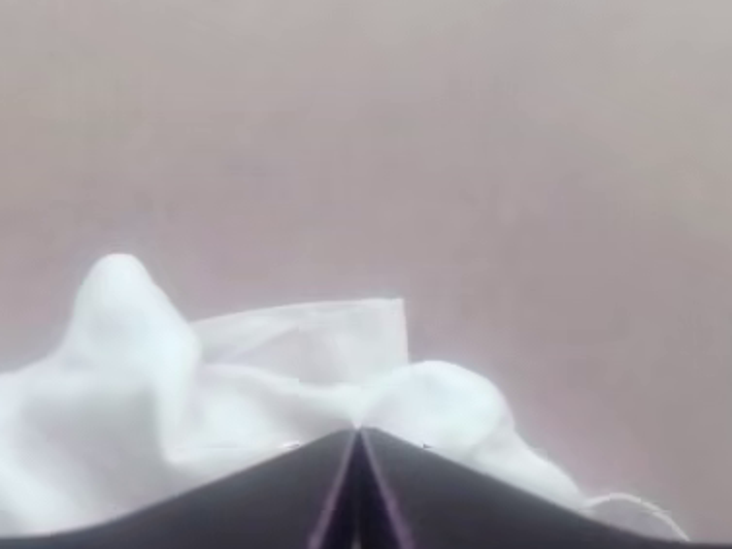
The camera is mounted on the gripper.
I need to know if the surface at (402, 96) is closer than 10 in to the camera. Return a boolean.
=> True
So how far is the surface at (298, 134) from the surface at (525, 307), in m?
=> Roughly 0.075 m.
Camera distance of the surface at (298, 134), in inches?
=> The surface at (298, 134) sits about 6.9 in away.
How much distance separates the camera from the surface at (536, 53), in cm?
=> Looks like 16.4 cm.
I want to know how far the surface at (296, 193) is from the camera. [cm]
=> It's roughly 17.6 cm from the lens.
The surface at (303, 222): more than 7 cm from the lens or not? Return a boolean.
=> True
